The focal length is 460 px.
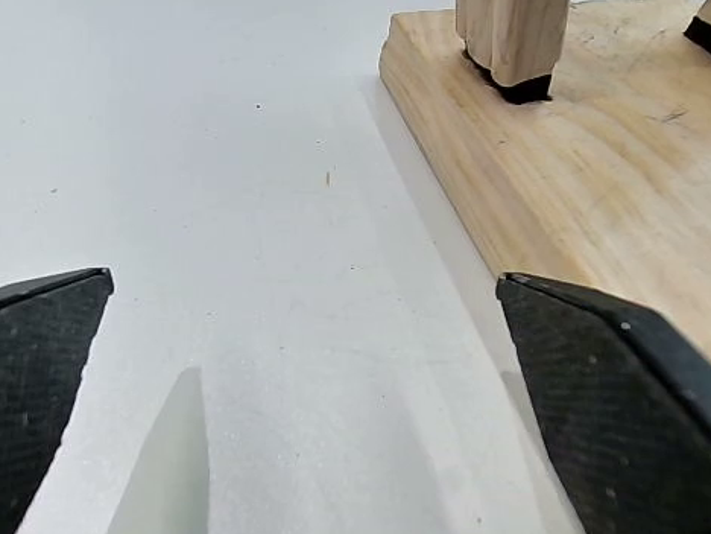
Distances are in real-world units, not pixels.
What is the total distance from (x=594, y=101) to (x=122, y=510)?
0.17 metres

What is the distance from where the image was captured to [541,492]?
0.10 m

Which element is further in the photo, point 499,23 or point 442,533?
point 499,23

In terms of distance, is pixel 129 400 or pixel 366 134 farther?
pixel 366 134

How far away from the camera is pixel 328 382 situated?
11.3cm

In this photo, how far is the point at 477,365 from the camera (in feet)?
0.39

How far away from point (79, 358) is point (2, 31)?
0.680ft

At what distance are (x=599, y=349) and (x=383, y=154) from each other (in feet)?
0.37

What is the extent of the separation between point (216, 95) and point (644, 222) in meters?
0.15

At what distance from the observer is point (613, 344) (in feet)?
0.22

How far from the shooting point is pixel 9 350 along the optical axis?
6.2 cm

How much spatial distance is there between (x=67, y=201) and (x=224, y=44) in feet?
0.35

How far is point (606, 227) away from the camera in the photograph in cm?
11.5

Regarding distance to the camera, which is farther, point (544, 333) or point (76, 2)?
point (76, 2)

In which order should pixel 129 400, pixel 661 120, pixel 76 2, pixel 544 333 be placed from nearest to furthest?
pixel 544 333, pixel 129 400, pixel 661 120, pixel 76 2

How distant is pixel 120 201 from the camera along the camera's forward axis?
0.14m

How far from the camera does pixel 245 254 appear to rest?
0.440 ft

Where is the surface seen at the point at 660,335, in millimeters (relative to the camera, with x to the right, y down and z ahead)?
(40, 9, 65)

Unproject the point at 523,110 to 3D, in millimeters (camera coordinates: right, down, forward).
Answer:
(50, -48, 144)

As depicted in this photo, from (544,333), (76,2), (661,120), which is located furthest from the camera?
(76,2)

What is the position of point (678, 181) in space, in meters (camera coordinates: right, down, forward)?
(0.083, -0.022, 0.128)

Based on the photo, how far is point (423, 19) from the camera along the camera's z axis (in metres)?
0.18

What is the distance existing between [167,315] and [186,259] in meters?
0.02
